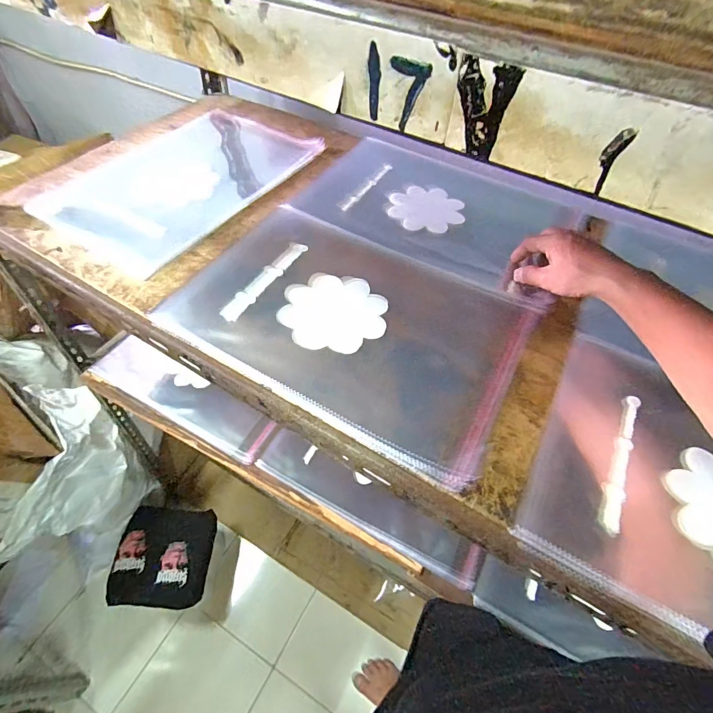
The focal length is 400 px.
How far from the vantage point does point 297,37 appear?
0.152 metres

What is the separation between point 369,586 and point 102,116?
2.105m

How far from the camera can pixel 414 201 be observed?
60.2 cm

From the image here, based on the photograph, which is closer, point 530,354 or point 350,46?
point 350,46

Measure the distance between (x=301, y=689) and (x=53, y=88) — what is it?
225.6cm

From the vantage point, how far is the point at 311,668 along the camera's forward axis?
1077mm

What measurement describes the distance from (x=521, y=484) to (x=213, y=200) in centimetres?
55.4

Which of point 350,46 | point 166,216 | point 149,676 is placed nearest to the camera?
point 350,46

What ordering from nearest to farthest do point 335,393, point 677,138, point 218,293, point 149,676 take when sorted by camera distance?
point 677,138 < point 335,393 < point 218,293 < point 149,676

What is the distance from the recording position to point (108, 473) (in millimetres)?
958

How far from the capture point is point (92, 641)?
1109mm

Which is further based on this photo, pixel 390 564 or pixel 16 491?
pixel 16 491

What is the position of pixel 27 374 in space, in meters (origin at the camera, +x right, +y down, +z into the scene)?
(-0.910, 0.049, 1.098)

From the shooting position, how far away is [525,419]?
401 millimetres

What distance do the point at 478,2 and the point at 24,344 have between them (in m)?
1.517

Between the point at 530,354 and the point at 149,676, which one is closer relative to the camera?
the point at 530,354

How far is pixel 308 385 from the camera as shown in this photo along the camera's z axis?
0.415m

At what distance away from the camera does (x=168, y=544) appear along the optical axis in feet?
3.537

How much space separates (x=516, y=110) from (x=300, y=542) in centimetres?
131.9

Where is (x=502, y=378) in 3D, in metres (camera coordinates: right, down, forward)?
(0.157, 0.024, 0.427)

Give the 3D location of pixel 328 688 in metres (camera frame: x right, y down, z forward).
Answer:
(-0.073, 0.880, 1.053)

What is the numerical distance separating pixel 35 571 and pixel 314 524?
45.17 inches

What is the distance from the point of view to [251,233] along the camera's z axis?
21.80 inches
